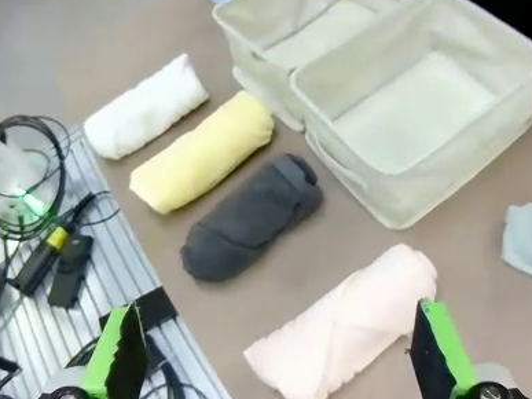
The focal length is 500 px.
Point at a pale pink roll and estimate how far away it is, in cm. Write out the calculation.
Pixel: (318, 350)
Edges: (271, 386), (429, 260)
Apparent span = sqrt((429 - 271)**2 + (386 - 260)**2) = 202 px
Physical span ~ 22.1 cm
Depth = focal length * physical span / apparent span = 500 * 22.1 / 202 = 54.7 cm
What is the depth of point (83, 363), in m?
0.770
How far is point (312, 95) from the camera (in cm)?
69.5
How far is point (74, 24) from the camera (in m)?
2.824
